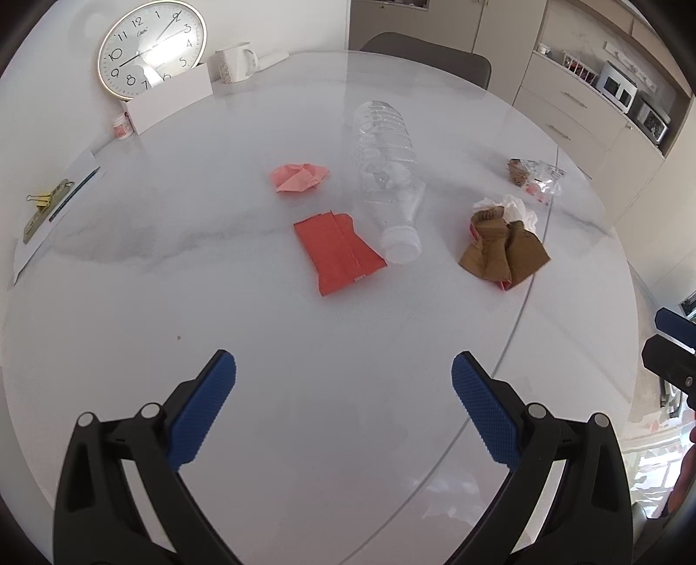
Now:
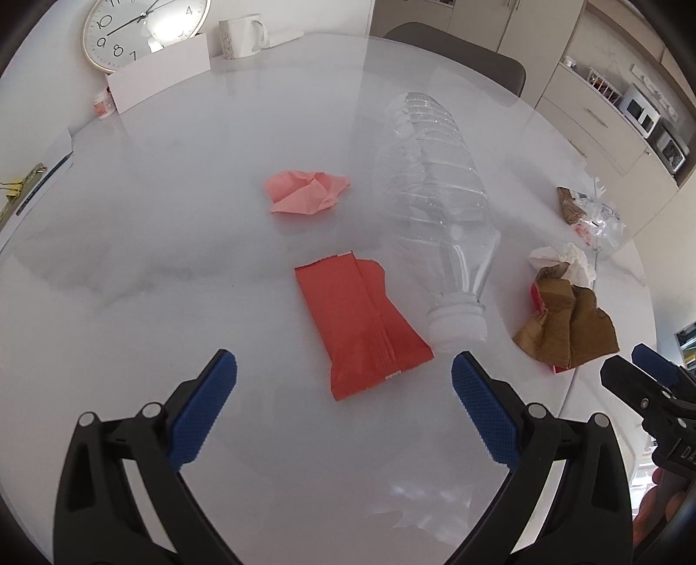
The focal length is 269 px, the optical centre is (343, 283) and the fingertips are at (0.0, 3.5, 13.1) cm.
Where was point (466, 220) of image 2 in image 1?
[406, 181]
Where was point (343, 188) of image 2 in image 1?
[325, 175]
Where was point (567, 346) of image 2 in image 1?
[505, 264]
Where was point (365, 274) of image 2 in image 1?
[340, 222]
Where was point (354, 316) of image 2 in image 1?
[332, 244]
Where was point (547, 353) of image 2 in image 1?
[490, 273]
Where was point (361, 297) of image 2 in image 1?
[336, 233]
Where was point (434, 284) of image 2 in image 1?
[383, 220]
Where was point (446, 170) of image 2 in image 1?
[393, 151]
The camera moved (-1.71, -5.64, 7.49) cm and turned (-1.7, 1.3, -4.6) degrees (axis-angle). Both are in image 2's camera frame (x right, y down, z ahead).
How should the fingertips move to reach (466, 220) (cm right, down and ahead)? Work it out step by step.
In image 1: (406, 181)
Lens distortion: too large to triangulate
Depth ~ 13.9 cm
Right of the camera ~ 7.1 cm
Down from the camera ~ -3.6 cm
Offset = (right, down, depth) - fingertips = (7.1, -3.6, 13.9) - (0.0, 3.5, 13.1) = (7.1, -7.1, 0.8) cm
Is that point where the fingertips would close? no
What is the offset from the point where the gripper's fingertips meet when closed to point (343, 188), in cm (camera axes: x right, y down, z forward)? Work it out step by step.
In image 1: (325, 175)
Lens distortion: too large to triangulate
Depth ~ 19.4 cm
Right of the camera ~ 0.0 cm
Down from the camera ~ -7.1 cm
Offset = (right, down, depth) - fingertips = (0.0, -7.1, 19.4) - (0.0, 3.5, 13.1) = (0.0, -10.6, 6.3) cm
Is that point where the fingertips would close? no
